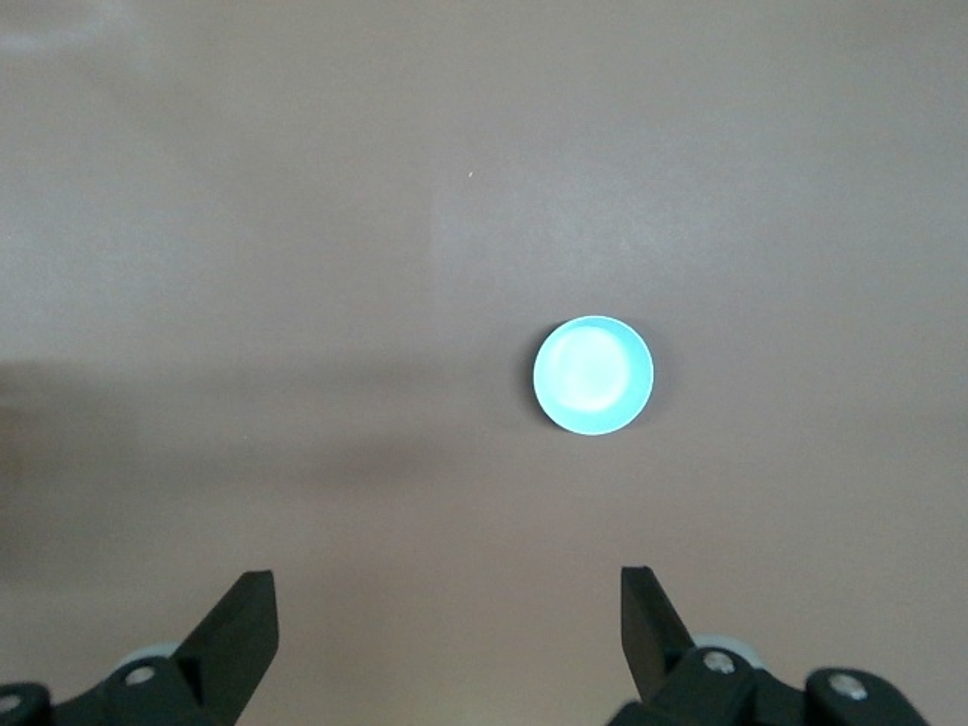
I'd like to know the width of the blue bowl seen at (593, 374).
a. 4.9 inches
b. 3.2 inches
a
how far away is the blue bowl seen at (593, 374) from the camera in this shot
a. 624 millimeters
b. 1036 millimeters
a
